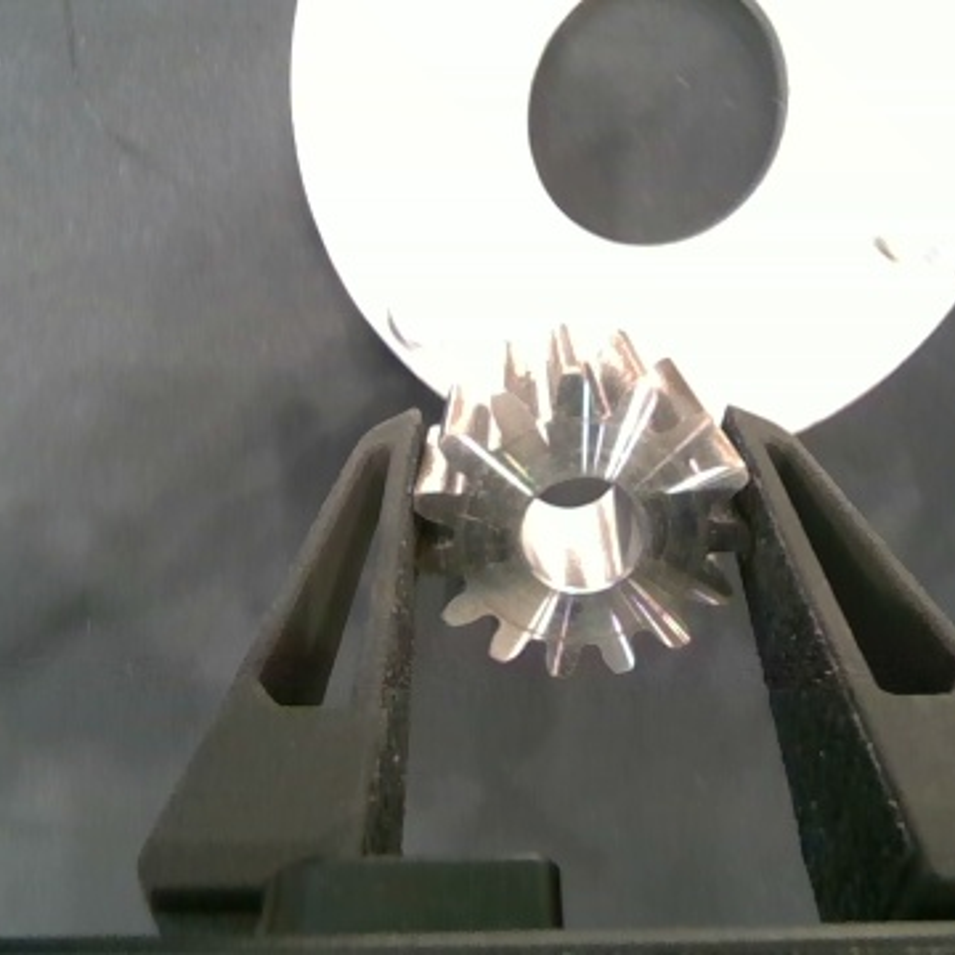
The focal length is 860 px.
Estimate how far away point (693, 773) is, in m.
0.22
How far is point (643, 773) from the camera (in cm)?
21.9
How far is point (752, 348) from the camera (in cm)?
17.4
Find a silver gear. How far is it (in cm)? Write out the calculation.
Position in the image: (582, 468)
Edges: (551, 672), (603, 350)
Size in pixels = √((603 - 551)² + (672 - 350)²) = 326 px
True size ≈ 4.2 cm
Depth = focal length × true size / size in pixels = 860 × 4.2 / 326 = 11.1 cm
